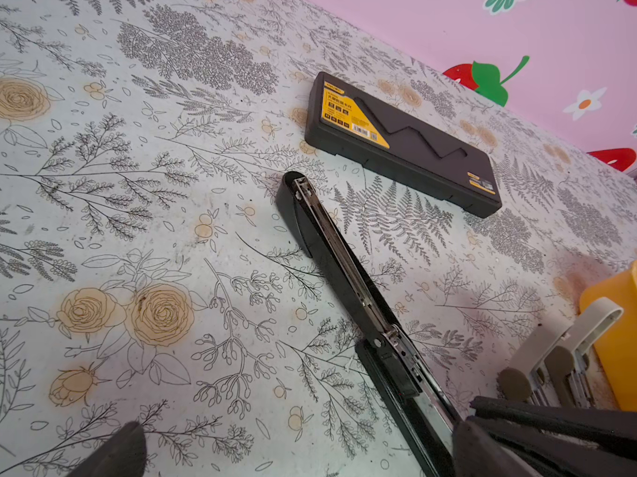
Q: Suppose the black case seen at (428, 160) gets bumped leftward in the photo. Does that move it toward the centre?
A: yes
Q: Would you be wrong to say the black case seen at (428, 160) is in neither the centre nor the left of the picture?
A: no
